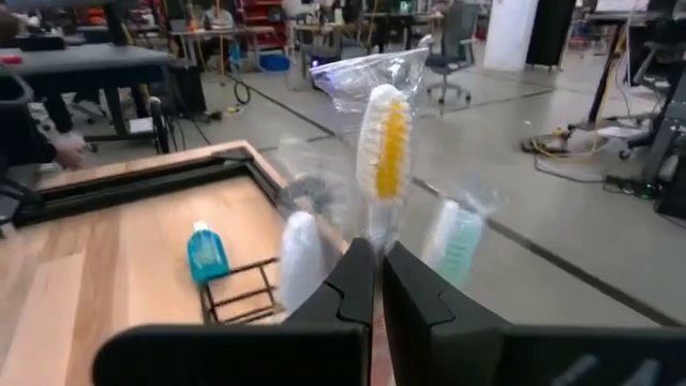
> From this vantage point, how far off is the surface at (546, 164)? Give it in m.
Its depth is about 2.615 metres.
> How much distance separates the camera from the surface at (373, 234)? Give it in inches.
Estimated at 3.7 inches.
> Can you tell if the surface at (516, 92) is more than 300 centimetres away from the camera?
yes
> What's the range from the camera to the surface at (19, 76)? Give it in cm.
It's about 72.8 centimetres away.
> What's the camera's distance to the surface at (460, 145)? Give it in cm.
Approximately 301.5 centimetres.
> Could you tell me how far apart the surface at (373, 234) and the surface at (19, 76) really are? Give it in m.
Roughly 0.972 metres.
